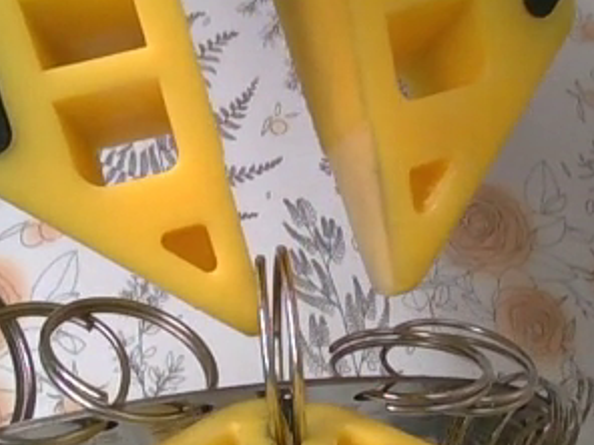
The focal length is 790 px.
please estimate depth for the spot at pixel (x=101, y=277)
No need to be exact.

~11 inches

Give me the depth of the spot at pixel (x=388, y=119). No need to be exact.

~3 inches

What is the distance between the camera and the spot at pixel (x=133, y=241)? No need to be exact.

~3 inches

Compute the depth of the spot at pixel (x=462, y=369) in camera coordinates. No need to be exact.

~11 inches

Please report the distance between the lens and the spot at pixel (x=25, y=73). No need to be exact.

~3 inches

